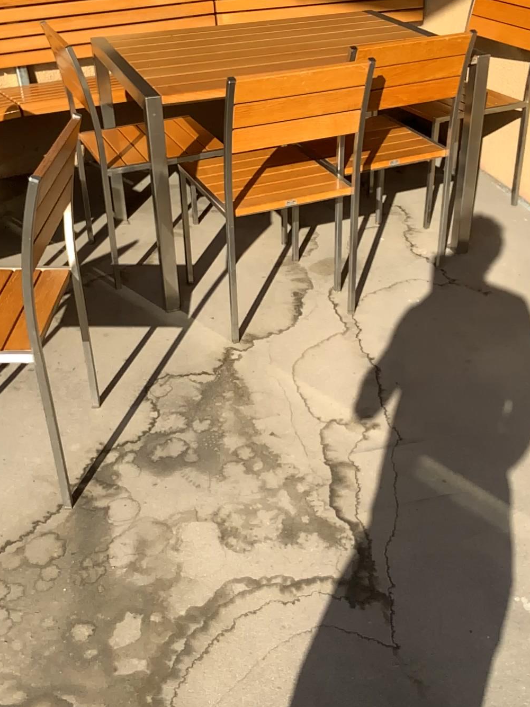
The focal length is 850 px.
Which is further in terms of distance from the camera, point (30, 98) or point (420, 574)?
point (30, 98)

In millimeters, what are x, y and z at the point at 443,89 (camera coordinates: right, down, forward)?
(582, -856, 2758)

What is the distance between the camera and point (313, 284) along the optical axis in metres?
3.10

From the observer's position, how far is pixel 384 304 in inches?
117

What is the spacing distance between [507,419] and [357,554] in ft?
2.24

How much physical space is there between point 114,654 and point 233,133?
140 centimetres

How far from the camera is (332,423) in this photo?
2390mm

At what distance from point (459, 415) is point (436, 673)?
876 millimetres

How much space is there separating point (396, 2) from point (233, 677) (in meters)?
3.57

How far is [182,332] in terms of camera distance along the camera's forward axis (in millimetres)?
2818

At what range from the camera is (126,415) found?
2.44m

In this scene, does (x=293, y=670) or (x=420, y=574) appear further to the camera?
(x=420, y=574)

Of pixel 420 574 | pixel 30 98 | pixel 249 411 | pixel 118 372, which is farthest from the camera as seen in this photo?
pixel 30 98

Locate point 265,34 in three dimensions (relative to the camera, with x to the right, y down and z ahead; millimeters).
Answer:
(2, -1237, 3285)

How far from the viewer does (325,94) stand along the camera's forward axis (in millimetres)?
2453

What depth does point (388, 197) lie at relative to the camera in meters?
3.81

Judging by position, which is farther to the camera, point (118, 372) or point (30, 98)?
point (30, 98)

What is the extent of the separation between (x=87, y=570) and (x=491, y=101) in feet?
9.07

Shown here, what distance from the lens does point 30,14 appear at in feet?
12.3

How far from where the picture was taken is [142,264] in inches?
129

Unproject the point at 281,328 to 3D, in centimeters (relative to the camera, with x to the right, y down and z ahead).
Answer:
(5, -8, 284)

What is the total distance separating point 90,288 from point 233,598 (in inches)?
62.9

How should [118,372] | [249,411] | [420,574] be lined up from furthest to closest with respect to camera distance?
1. [118,372]
2. [249,411]
3. [420,574]
